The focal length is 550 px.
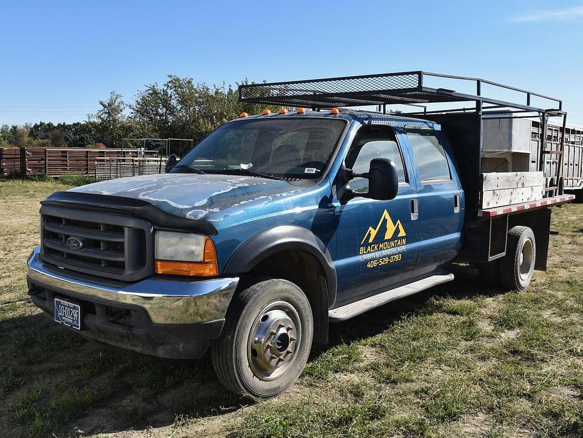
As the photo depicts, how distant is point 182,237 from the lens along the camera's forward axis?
3282mm

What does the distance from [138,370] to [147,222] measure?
148cm

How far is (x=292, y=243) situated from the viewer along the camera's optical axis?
12.1ft

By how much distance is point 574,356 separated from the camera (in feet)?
15.0

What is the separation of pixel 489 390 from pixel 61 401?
9.57 feet

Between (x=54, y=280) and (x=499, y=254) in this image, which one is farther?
(x=499, y=254)

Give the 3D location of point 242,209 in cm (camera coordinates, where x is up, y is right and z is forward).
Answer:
(6, -31, 348)

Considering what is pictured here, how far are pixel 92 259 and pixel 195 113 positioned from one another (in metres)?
39.2

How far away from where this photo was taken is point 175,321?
3.22 m

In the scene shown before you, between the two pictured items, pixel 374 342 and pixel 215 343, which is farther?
pixel 374 342

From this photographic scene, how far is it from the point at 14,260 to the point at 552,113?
25.4 feet

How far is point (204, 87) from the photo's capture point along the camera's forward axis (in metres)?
41.4

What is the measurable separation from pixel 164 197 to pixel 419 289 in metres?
2.63

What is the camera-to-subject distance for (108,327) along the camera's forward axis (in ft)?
11.0

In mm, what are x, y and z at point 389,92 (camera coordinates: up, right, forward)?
(1204, 932, 5277)

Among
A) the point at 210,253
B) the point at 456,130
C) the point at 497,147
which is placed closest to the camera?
the point at 210,253

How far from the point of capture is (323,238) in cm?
400

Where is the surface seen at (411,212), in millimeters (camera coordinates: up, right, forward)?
(53, 1054, 4855)

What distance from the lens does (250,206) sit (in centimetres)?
354

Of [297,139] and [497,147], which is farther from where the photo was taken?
[497,147]

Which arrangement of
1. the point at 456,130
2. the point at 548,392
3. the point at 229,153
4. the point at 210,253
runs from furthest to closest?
the point at 456,130
the point at 229,153
the point at 548,392
the point at 210,253

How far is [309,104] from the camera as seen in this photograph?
694 centimetres

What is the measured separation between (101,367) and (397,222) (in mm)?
2653
